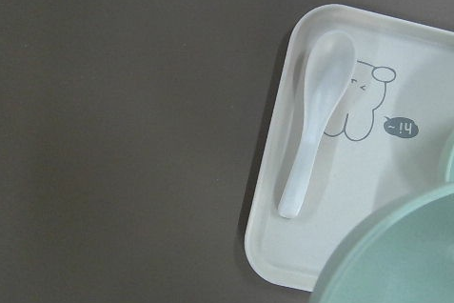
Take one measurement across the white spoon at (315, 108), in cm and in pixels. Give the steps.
Actual span ≈ 14.5 cm
Endpoints: (280, 214), (341, 32)
Apparent span = sqrt((341 - 280)^2 + (214 - 32)^2) = 192 px
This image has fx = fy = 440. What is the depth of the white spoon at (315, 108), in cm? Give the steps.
Depth = focal length * actual span / apparent span = 440 * 14.5 / 192 = 33.2 cm
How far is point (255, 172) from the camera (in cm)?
35.2
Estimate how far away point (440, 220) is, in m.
0.19
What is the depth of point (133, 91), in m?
0.34
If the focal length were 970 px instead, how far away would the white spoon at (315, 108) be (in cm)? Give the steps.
Depth = focal length * actual span / apparent span = 970 * 14.5 / 192 = 73.3 cm
